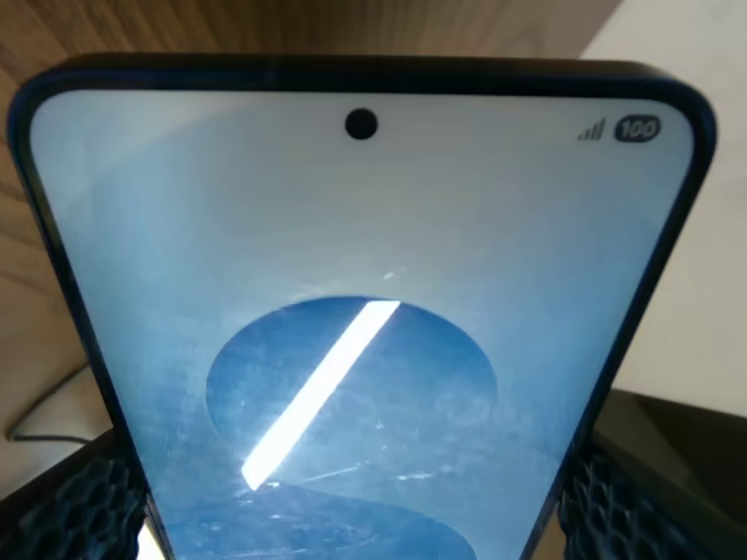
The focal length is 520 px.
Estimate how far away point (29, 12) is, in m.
0.088
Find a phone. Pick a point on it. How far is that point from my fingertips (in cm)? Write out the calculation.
Where the fingertips would meet: pixel (334, 456), depth ≈ 9.5 cm
Phone: pixel (362, 234), depth ≈ 6.0 cm
Forward = object depth - fingertip depth = 6.0 - 9.5 = -3.5 cm
Right of the fingertips ≈ 0.4 cm
Down from the fingertips ≈ -3.8 cm
Distance = √(forward² + right² + down²) = √((-3.5)² + 0.4² + (-3.8)²) = 5.2 cm
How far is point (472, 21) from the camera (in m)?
0.205
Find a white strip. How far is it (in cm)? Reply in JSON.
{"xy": [277, 442], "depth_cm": 8.1}
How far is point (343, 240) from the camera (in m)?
0.061
